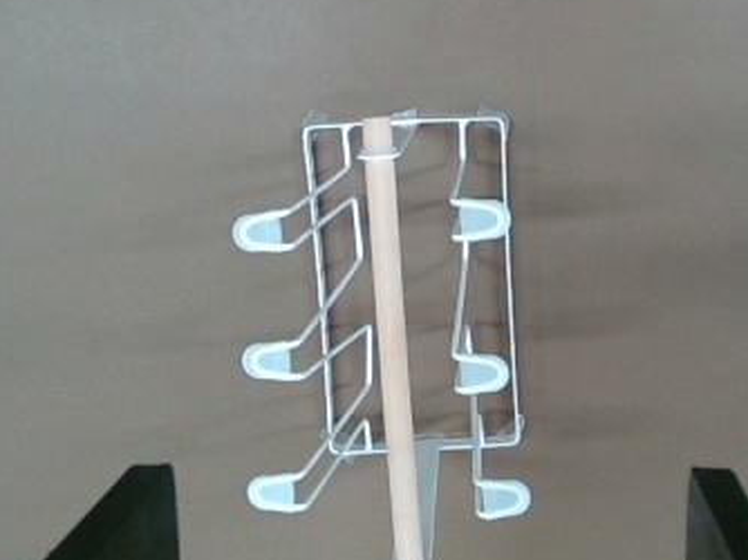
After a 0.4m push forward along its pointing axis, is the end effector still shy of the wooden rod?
nope
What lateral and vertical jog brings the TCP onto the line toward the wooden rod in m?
left: 0.039m, up: 0.037m
